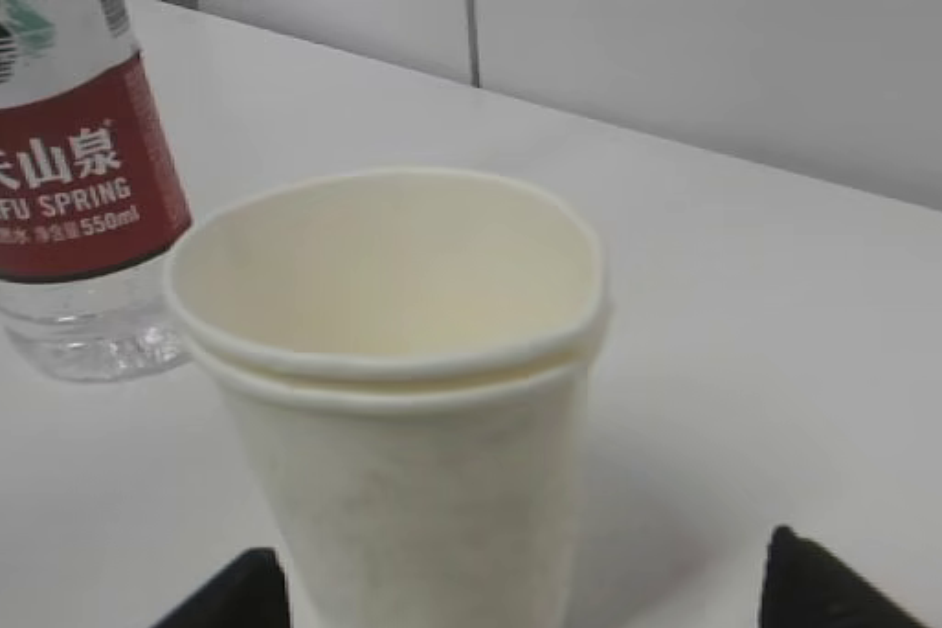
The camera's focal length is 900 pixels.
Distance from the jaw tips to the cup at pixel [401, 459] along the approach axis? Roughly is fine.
25 millimetres
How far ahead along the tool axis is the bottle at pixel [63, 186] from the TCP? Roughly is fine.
152 millimetres
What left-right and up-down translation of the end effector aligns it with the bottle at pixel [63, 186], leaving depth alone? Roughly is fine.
left 122 millimetres, up 26 millimetres
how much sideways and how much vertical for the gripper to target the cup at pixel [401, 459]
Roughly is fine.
left 19 millimetres, up 8 millimetres
